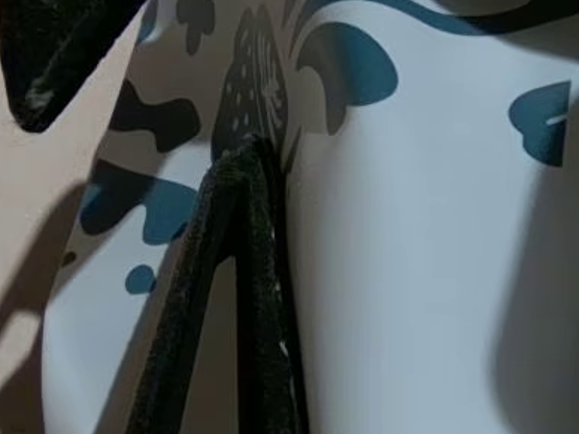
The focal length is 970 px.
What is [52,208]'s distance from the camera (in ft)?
0.639

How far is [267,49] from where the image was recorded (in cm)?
11.1

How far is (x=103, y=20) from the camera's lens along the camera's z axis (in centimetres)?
7.5

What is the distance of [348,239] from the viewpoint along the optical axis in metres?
0.087

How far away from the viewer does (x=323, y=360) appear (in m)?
0.082

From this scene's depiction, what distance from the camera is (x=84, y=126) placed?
0.207 m

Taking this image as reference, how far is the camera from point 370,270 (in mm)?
85

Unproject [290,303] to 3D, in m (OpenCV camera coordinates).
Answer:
(0.000, 0.008, 0.090)

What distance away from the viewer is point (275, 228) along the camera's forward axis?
95mm

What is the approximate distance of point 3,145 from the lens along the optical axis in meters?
0.197
